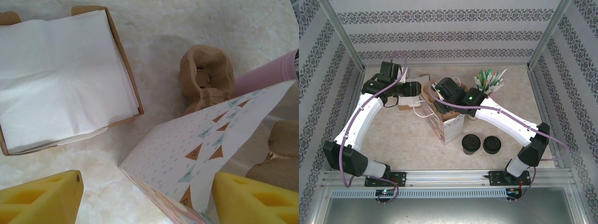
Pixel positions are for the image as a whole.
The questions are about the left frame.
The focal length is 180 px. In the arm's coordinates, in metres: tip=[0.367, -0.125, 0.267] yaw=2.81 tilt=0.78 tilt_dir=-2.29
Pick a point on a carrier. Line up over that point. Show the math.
Carrier: at (208, 77)
Going straight down, the gripper lands at: (98, 166)
Offset right in the image: about 0.214 m
Offset up in the image: about 0.186 m
Image right, in the arm's axes = (cos(yaw), sin(yaw)) = (cos(2.81), sin(2.81)) = (-0.946, 0.326)
Image up, in the arm's axes = (-sin(yaw), cos(yaw)) = (-0.326, -0.946)
Move = offset right * image right + offset up * image up = 0.214 * (-0.946, 0.326) + 0.186 * (-0.326, -0.946) = (-0.263, -0.106) m
Target = tip + move = (0.367, -0.125) + (-0.263, -0.106) = (0.104, -0.231) m
Length of the move = sqrt((-0.263)^2 + (-0.106)^2) = 0.284 m
Lined up already (within 0.02 m)? 0.284 >= 0.02, so no
